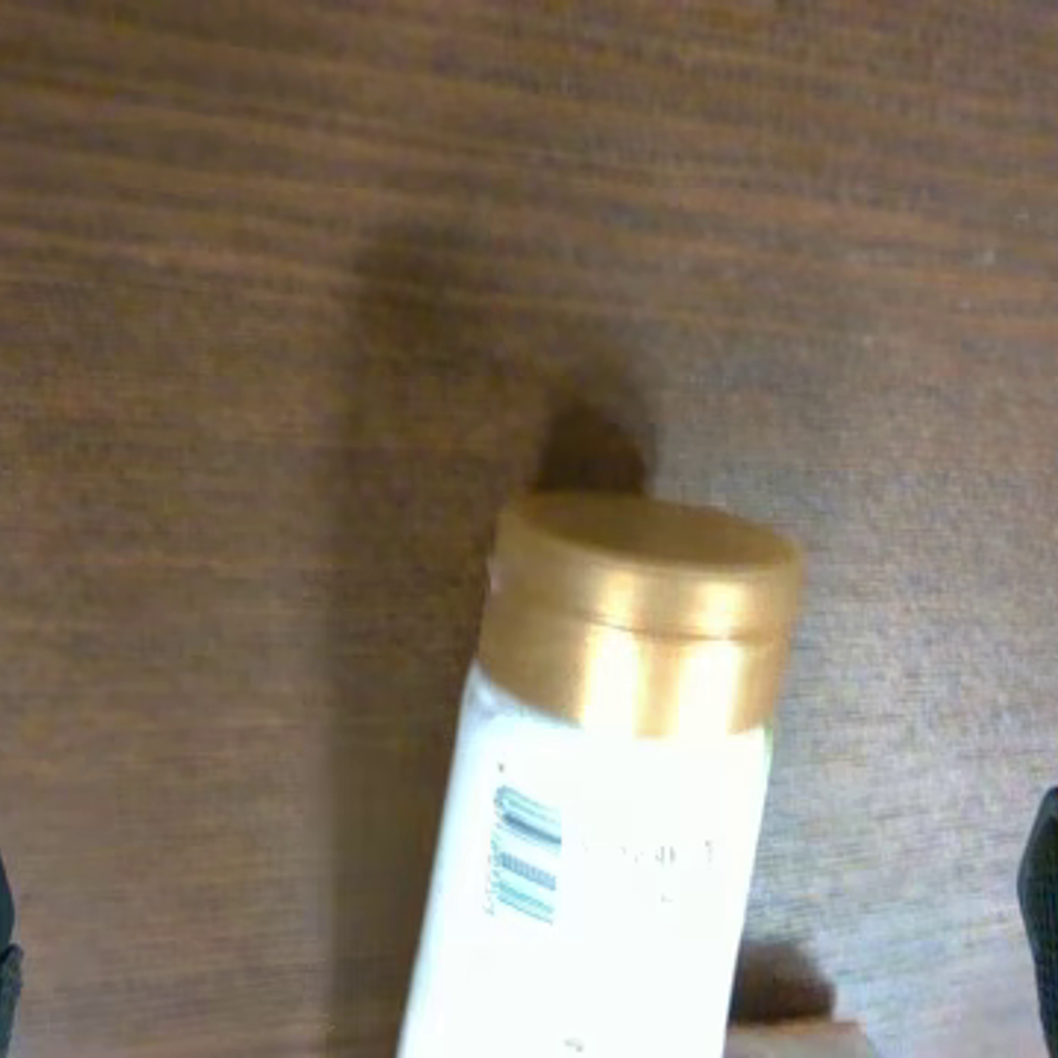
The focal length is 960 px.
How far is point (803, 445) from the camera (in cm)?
18.2
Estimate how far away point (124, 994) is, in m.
0.180
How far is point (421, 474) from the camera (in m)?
0.166
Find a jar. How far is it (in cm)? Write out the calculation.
Location: (612, 759)
Edges: (454, 765), (761, 818)
Apparent size = sqrt((761 - 454)^2 + (818 - 765)^2) = 312 px
True size: about 4.8 cm
Distance from the camera = focal length * true size / apparent size = 960 * 4.8 / 312 = 14.8 cm
